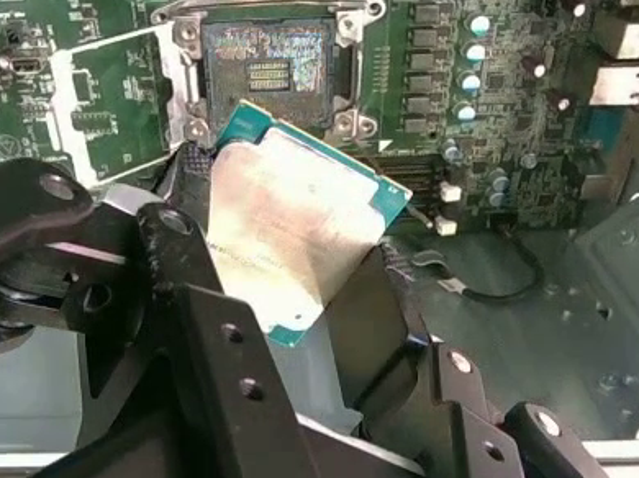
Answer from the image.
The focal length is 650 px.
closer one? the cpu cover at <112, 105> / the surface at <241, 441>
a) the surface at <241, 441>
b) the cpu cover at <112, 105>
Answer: a)
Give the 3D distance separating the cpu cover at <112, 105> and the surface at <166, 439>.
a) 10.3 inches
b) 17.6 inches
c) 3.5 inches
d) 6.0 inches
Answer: a)
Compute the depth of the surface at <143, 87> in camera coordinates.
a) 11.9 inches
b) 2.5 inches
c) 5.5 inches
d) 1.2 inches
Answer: a)
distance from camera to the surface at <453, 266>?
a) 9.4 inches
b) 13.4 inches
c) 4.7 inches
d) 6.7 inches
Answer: b)
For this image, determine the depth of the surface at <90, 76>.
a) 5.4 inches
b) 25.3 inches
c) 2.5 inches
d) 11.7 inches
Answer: d)
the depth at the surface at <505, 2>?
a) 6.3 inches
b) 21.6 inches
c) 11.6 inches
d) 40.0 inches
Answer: c)
